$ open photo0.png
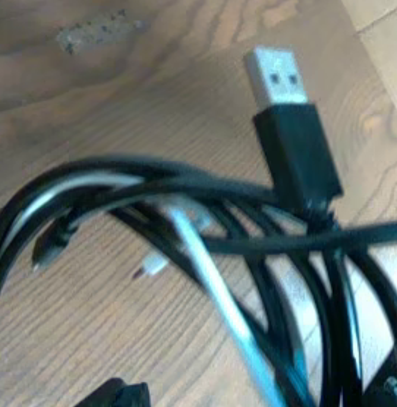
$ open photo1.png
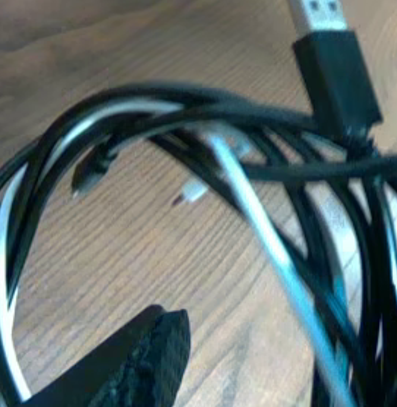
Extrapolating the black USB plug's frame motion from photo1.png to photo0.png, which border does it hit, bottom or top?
bottom
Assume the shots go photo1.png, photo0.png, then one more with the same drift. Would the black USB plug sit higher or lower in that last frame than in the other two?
lower
